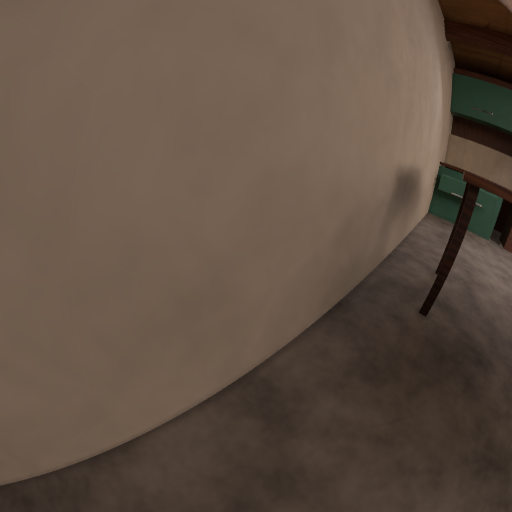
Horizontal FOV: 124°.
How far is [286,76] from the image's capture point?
0.448 metres

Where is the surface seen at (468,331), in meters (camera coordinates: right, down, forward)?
(1.409, 0.501, 1.067)

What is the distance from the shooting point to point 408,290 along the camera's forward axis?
1462 millimetres

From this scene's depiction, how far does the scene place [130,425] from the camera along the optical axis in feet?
1.873

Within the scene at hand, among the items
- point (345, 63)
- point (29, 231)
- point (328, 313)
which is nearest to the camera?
point (29, 231)

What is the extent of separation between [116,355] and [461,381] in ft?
4.900

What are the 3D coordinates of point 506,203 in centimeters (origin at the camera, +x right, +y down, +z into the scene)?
(518.3, -108.6, 283.5)

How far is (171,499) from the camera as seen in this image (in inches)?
17.17

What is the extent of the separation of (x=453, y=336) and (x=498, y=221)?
457.1cm

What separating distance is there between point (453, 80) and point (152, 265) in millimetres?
5202

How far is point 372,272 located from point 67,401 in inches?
73.87

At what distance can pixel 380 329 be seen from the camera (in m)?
1.155

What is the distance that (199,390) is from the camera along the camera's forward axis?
0.748 meters

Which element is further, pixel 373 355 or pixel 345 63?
pixel 373 355

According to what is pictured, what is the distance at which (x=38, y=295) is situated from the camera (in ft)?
0.944

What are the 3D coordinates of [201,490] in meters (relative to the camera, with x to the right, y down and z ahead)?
(-0.177, 0.760, 0.485)

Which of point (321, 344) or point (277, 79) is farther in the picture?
point (321, 344)

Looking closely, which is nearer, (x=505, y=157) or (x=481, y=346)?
(x=481, y=346)

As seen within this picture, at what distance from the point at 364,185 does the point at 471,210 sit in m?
0.644

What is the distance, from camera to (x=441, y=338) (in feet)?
3.453

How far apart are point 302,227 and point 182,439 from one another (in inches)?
34.00

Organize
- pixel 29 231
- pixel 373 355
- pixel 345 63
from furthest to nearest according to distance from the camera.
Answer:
pixel 373 355
pixel 345 63
pixel 29 231

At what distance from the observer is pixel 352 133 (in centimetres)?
73.1
